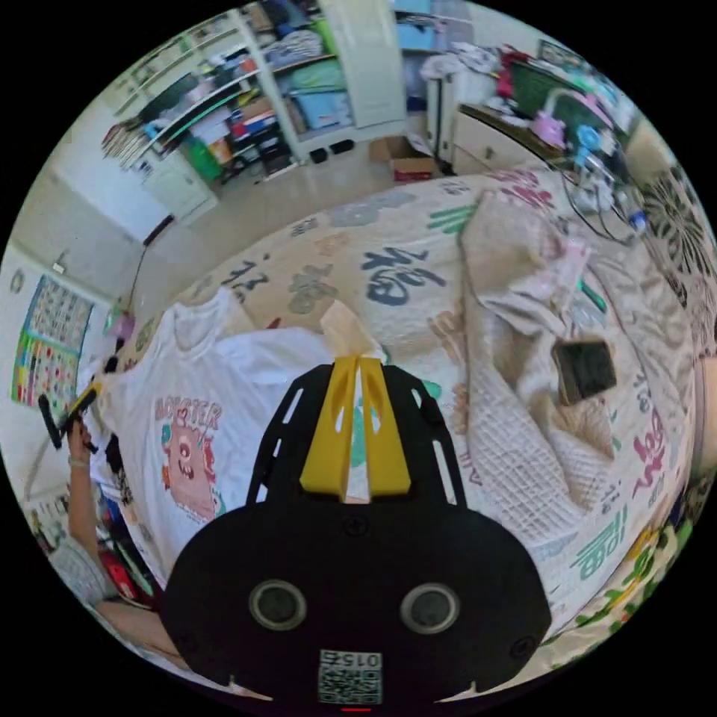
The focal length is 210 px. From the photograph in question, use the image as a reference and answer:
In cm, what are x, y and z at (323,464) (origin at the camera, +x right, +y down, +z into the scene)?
(-1.1, 3.3, 6.4)

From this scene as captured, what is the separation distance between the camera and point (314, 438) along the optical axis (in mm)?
72

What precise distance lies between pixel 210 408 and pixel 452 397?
0.356 meters

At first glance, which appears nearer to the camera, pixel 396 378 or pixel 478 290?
pixel 396 378

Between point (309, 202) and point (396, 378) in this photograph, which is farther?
point (309, 202)

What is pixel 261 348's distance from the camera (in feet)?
0.950

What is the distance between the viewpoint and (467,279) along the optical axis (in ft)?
0.802

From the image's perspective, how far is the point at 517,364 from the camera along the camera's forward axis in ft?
0.643

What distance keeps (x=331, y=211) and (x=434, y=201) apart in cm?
19.4

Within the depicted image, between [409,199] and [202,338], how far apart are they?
456 millimetres

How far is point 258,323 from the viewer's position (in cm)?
30.8

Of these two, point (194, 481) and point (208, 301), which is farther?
point (208, 301)

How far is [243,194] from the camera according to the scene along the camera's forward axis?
116.1 centimetres

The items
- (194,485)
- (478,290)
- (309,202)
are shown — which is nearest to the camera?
(478,290)

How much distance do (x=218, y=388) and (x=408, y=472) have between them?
330mm

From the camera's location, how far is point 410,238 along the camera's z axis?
0.293 meters

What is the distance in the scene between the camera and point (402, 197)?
1.035ft

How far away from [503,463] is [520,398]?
7.3 centimetres

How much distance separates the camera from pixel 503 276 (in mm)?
216

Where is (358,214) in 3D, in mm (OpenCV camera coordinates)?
(5, -268, 324)

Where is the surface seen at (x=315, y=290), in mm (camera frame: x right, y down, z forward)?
(-61, -109, 300)

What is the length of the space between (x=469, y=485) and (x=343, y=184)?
1.426m

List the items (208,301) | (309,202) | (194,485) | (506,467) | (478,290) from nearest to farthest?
1. (506,467)
2. (478,290)
3. (194,485)
4. (208,301)
5. (309,202)
